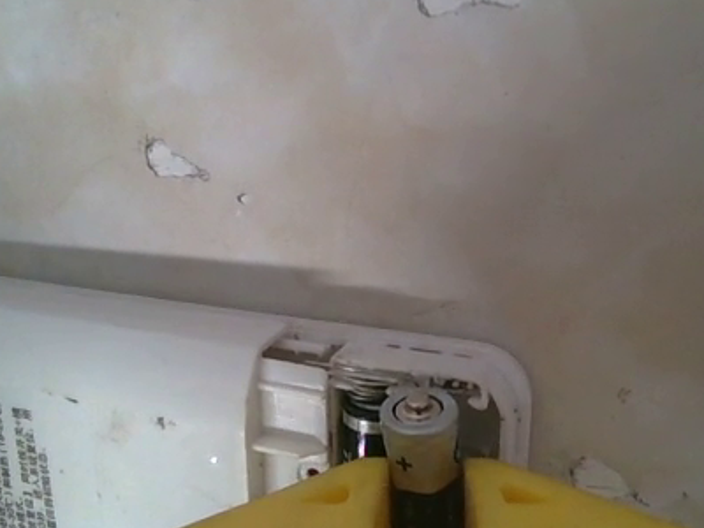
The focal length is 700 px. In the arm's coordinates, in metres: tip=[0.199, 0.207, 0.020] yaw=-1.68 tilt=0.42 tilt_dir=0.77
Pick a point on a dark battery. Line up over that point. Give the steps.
Dark battery: at (419, 439)
Spot straight below the gripper: (429, 492)
Error right in the image ~ 0.001 m
Error up in the image ~ 0.011 m
Image right, in the arm's axes = (cos(yaw), sin(yaw)) = (cos(-1.68), sin(-1.68)) = (-0.109, -0.994)
Image up, in the arm's axes = (-sin(yaw), cos(yaw)) = (0.994, -0.109)
Move = error right * image right + error up * image up = 0.001 * (-0.109, -0.994) + 0.011 * (0.994, -0.109) = (0.011, -0.002) m
New position = tip + move = (0.199, 0.207) + (0.011, -0.002) = (0.210, 0.205) m
Length of the move = sqrt(0.011**2 + (-0.002)**2) = 0.011 m
Lined up before moving (within 0.02 m)? 0.011 < 0.02, so yes
